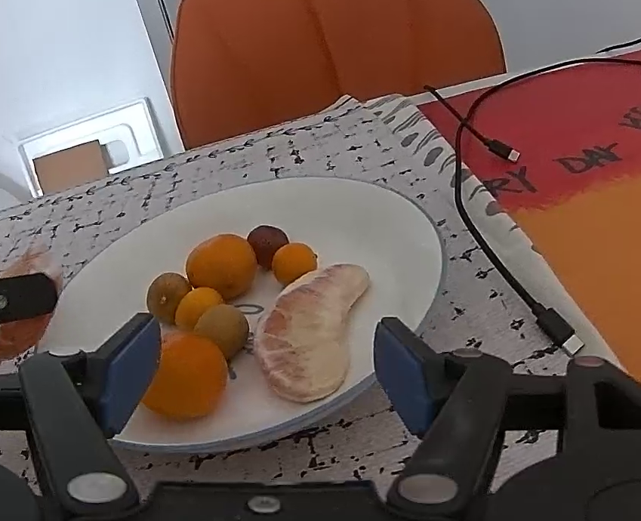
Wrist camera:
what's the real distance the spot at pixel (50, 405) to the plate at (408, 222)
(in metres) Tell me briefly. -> Somewhere around 0.238m.
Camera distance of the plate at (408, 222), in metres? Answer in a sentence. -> That's 0.292m.
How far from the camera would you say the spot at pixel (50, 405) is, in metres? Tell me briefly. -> 0.073m, roughly.
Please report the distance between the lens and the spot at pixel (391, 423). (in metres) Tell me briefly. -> 0.230m.
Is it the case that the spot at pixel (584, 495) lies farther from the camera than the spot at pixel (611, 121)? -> no
